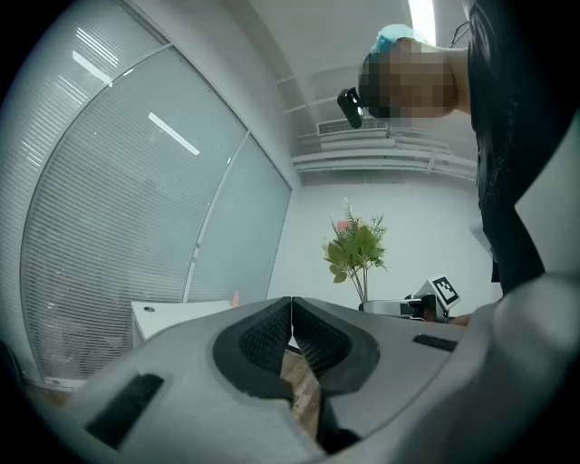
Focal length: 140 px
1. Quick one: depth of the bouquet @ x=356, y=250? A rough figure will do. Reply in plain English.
About 23 centimeters from the camera.
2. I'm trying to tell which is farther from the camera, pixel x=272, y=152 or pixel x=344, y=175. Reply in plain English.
Pixel x=344, y=175 is farther.
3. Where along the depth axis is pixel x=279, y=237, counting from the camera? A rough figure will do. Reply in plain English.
Somewhere near 186 centimeters.
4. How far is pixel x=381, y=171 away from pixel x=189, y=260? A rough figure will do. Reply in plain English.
roughly 264 centimeters
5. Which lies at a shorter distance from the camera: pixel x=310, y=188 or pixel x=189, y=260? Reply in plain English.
That's pixel x=189, y=260.
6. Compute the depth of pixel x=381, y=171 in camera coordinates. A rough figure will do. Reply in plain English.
Approximately 182 centimeters.
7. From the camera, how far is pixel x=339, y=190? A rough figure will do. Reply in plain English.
Somewhere near 196 centimeters.
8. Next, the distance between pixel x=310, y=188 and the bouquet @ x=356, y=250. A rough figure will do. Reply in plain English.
Estimated: 204 centimeters.
